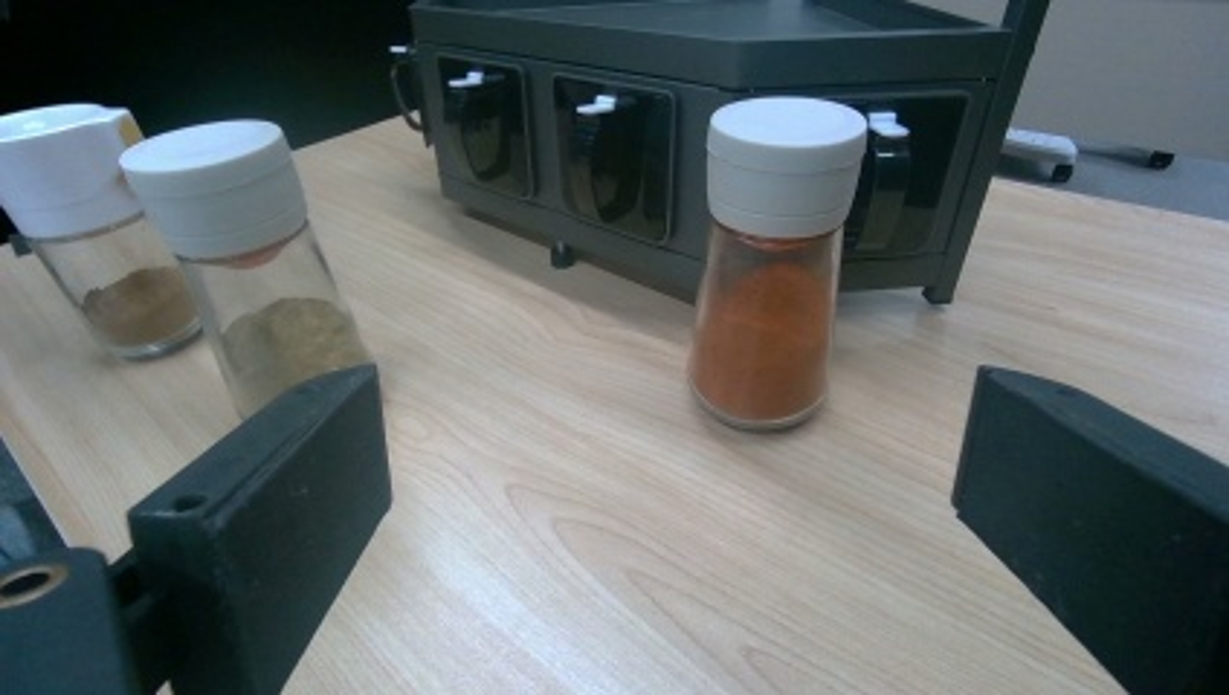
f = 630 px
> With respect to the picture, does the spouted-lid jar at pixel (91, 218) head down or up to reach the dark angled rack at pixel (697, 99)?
up
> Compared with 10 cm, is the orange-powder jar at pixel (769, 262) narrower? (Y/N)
Y
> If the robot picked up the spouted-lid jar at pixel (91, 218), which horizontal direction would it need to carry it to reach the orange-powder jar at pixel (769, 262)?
right
